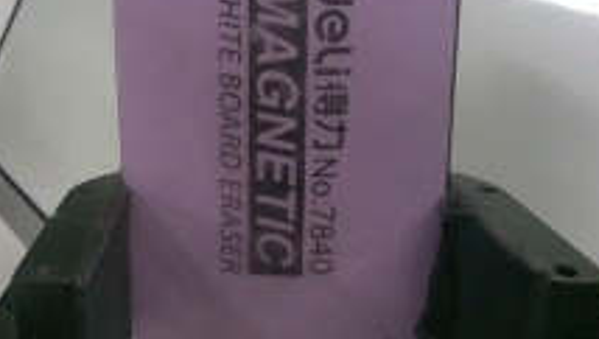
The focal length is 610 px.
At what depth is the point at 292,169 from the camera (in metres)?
0.094

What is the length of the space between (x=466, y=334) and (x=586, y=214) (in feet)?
0.239

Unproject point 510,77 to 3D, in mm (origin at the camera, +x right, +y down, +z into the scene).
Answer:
(53, -23, 163)

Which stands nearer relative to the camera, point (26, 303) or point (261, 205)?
point (26, 303)

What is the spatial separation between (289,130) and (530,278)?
0.038 m

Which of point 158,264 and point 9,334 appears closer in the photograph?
point 9,334

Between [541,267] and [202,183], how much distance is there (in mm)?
49

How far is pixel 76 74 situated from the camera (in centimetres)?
24.5

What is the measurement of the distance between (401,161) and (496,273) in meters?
0.021

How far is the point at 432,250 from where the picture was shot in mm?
97

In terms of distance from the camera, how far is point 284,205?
95mm

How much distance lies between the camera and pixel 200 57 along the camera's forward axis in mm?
88

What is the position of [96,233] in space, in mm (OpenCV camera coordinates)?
(-27, 9, 79)

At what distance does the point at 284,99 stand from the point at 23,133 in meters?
0.207

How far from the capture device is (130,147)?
3.68 inches

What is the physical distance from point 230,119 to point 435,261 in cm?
3.9

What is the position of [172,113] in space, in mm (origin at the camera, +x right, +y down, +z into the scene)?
(-20, -9, 91)

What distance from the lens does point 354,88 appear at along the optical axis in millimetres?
90

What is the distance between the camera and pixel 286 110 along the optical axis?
3.58 inches

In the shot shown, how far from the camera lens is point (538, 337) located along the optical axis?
0.246 feet
